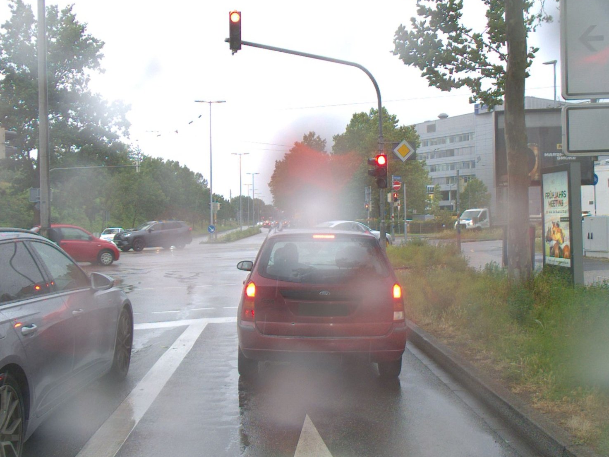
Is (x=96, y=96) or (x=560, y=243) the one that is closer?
(x=560, y=243)

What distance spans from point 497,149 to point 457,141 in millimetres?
423

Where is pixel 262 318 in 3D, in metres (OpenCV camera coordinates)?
(-0.38, 0.78, 6.09)

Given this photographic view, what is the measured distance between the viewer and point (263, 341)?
237 inches

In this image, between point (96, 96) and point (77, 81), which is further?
point (77, 81)

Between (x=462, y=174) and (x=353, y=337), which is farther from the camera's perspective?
(x=462, y=174)

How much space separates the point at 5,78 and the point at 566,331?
65826 mm

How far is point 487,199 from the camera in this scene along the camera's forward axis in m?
7.09

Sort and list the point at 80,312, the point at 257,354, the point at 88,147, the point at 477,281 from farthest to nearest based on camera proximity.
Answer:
the point at 88,147 → the point at 477,281 → the point at 257,354 → the point at 80,312

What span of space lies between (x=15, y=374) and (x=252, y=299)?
265 cm

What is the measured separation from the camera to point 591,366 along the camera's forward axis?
5.86 metres

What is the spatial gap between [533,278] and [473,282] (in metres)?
1.89

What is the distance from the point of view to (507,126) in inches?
278

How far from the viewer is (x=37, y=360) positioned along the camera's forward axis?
6900mm

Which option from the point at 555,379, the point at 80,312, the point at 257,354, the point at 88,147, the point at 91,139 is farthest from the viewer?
the point at 91,139

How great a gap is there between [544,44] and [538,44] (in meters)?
0.05

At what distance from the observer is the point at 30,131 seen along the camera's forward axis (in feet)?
191

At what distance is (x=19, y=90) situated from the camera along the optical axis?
2309 inches

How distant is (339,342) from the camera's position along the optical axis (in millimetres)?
6024

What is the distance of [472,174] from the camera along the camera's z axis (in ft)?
23.6

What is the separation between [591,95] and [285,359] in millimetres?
4002

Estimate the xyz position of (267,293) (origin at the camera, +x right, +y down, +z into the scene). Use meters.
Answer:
(-0.33, 0.57, 6.09)

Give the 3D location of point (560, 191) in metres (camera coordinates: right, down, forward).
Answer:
(2.68, -0.37, 7.02)
